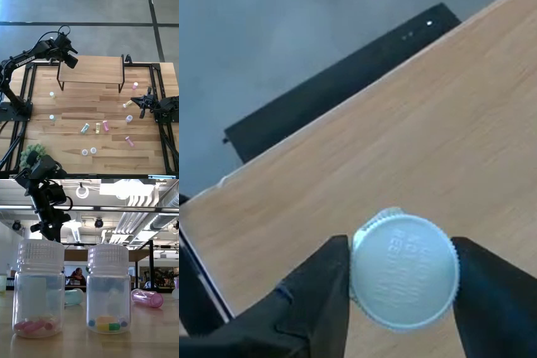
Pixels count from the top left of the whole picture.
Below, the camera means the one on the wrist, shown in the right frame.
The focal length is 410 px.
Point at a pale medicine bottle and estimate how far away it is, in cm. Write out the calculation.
Position in the image: (403, 272)
Opposite edges: (405, 213), (405, 329)
Apparent size = 329 - 213 = 116 px
Real size: about 2.6 cm
Distance = focal length * real size / apparent size = 410 * 2.6 / 116 = 9.2 cm
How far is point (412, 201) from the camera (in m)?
0.159
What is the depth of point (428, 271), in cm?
9.2
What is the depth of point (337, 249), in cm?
9.4
